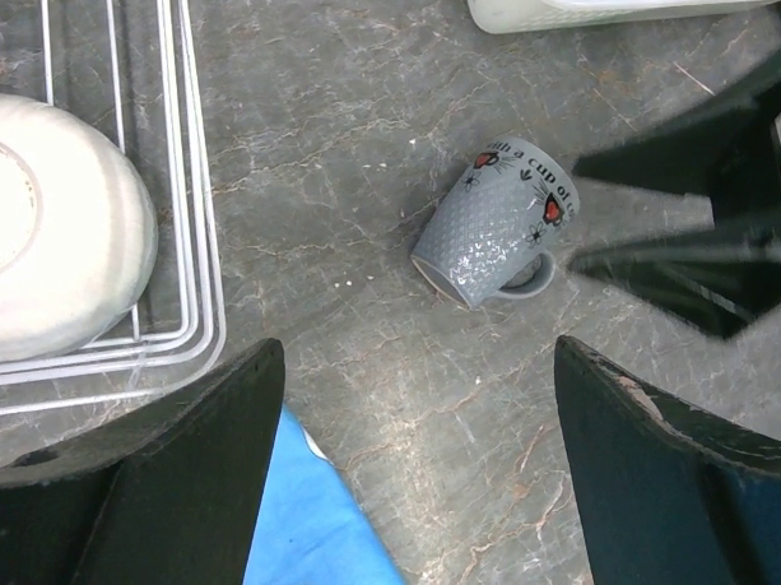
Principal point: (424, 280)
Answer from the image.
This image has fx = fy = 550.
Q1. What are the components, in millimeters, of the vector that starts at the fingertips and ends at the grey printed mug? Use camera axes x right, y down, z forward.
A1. (47, -57, 151)

